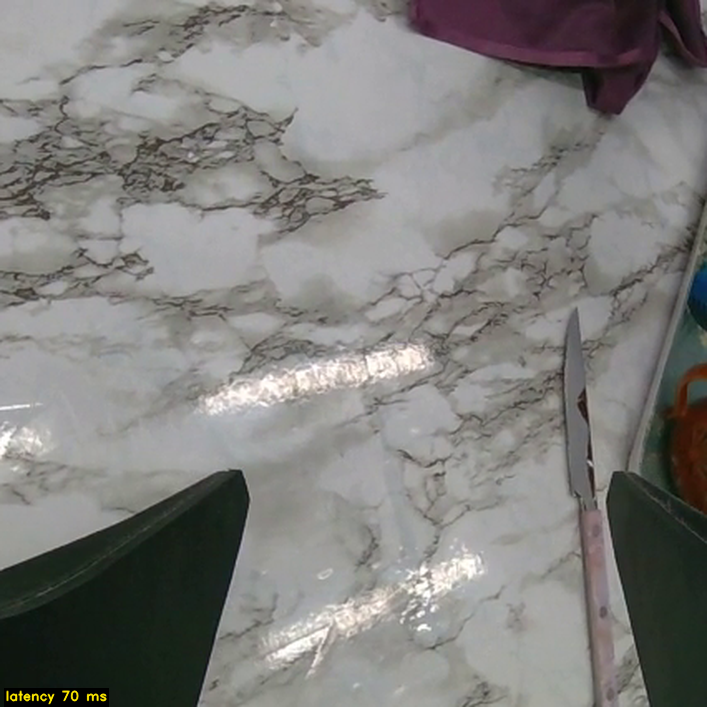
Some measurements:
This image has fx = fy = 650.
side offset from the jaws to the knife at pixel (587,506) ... 8.5 cm to the right
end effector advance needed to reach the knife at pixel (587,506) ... 11.7 cm
